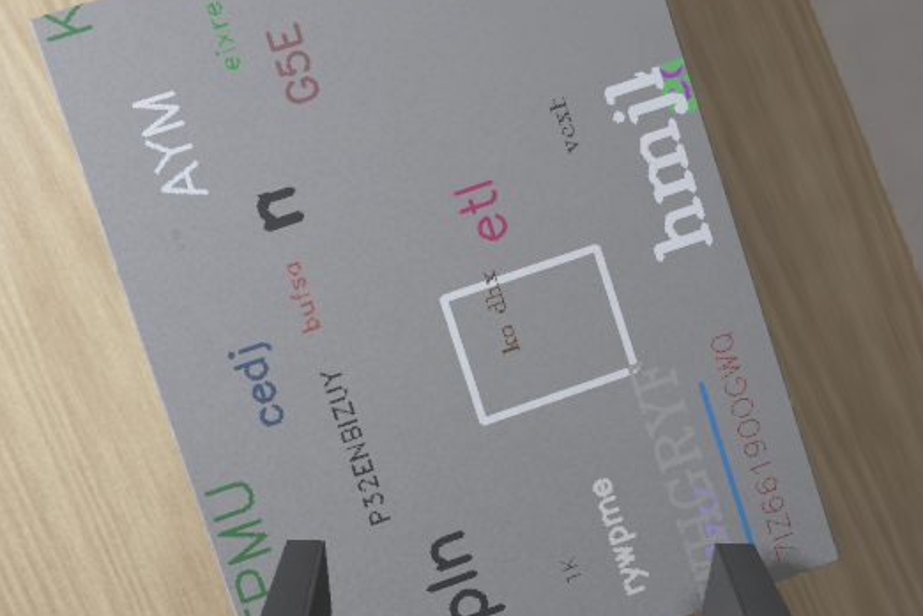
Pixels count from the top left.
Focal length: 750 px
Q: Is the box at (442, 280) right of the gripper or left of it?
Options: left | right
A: left
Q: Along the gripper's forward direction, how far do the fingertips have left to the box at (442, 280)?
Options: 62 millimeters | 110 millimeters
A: 62 millimeters
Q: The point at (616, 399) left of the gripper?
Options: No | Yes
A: No
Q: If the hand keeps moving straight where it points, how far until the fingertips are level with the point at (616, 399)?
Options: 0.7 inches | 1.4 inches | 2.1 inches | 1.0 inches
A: 2.1 inches
